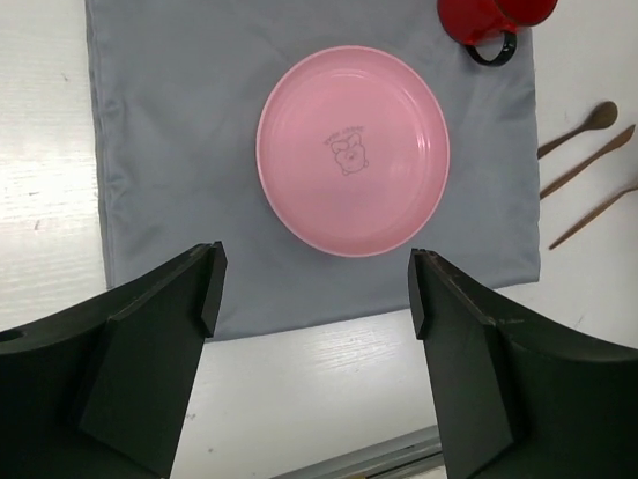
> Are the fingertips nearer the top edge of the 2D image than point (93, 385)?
Yes
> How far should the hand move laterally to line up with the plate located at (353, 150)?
Right by 2.5 centimetres
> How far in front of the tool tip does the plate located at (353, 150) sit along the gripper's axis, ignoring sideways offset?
24.7 centimetres
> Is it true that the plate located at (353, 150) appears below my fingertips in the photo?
No
